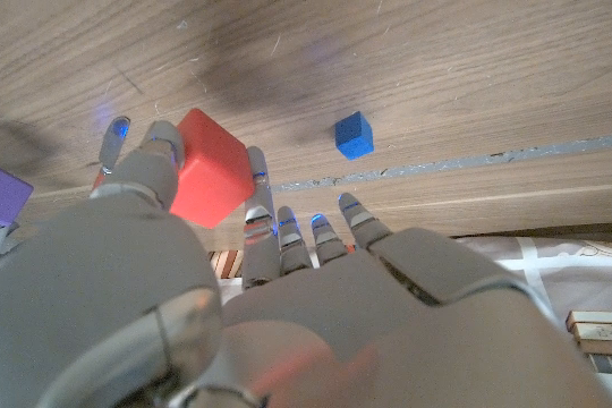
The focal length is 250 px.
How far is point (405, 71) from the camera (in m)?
0.184
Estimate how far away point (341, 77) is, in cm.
19.1
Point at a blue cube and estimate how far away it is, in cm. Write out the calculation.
Position in the image: (353, 134)
Endpoints: (334, 143), (370, 130)
Size in the image = √((370 − 334)² + (143 − 130)²) = 38 px
True size ≈ 3.2 cm
Distance from the camera = focal length × true size / size in the image = 250 × 3.2 / 38 = 21.1 cm
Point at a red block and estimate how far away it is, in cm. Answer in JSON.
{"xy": [206, 170], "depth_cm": 12.6}
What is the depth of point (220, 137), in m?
0.145
